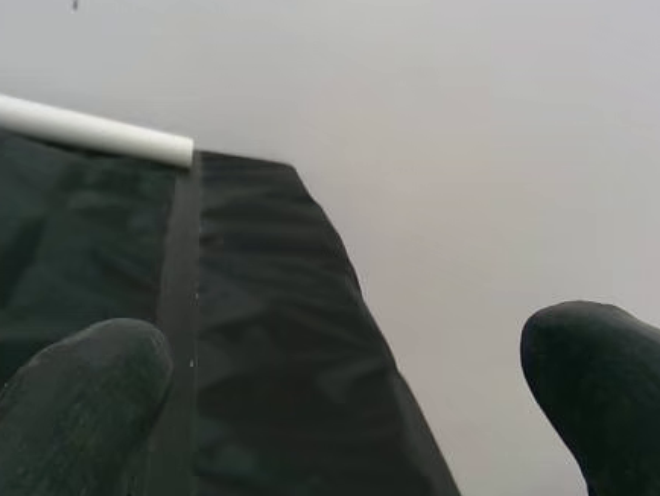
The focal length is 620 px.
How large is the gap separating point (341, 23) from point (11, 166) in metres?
0.319

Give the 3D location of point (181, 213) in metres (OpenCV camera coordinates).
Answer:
(-0.102, -0.023, 0.420)

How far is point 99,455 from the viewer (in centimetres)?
6.9

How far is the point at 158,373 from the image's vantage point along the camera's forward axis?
89 mm

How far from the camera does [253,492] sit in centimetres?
22.9

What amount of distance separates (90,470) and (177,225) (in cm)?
34.4

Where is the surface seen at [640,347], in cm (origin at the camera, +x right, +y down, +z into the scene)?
(4.1, 1.3, 8.2)

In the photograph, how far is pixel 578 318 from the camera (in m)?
0.093

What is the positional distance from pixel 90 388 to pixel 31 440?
0.011 metres

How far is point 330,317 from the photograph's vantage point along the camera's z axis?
33.9 centimetres

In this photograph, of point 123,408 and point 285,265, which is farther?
point 285,265

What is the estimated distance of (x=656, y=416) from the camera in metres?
0.073

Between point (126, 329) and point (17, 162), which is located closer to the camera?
point (126, 329)

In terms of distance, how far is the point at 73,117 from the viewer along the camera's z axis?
0.458 meters

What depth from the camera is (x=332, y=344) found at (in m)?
0.319

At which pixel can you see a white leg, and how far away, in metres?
(9, 108), 0.437 metres

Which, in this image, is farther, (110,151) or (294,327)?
(110,151)

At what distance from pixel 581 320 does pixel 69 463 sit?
2.85 inches
